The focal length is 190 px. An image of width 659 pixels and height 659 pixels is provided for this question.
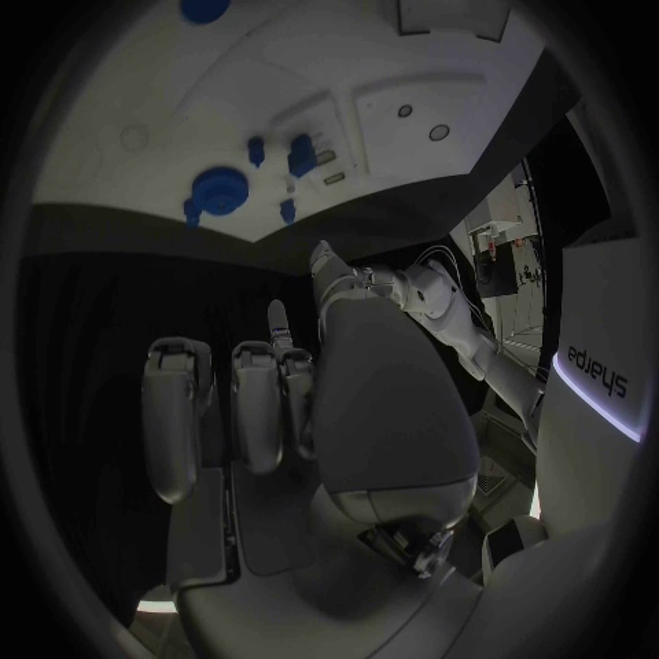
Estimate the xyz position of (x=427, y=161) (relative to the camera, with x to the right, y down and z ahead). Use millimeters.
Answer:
(126, -166, 171)

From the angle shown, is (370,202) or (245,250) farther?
(245,250)

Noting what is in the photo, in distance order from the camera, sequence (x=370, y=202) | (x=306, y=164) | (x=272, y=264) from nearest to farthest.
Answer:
(x=306, y=164) < (x=370, y=202) < (x=272, y=264)

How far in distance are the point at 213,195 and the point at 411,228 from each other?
0.46 metres

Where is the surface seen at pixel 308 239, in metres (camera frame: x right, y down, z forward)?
(-0.041, -0.166, 0.407)

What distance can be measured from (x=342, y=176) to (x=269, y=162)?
8.5cm

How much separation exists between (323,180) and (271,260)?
0.34m

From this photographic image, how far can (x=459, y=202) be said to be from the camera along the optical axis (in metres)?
0.29

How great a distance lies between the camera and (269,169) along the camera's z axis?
16.2cm

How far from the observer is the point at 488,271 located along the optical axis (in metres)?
1.15

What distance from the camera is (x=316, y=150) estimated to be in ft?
0.47

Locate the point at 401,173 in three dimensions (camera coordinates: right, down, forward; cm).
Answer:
(10.1, -16.6, 20.0)

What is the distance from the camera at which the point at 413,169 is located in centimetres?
19.0

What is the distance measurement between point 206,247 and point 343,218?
0.27 meters

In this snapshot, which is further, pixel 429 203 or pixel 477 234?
pixel 477 234

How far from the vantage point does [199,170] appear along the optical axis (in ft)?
0.41

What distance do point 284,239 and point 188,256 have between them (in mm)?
203

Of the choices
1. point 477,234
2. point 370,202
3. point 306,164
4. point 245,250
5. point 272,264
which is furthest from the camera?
point 477,234

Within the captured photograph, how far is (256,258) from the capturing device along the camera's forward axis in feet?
1.46

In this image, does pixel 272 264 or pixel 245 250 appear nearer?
pixel 245 250

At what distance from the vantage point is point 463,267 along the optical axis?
1201 mm

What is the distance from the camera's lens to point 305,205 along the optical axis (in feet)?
0.83

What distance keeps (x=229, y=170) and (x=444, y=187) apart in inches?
12.37
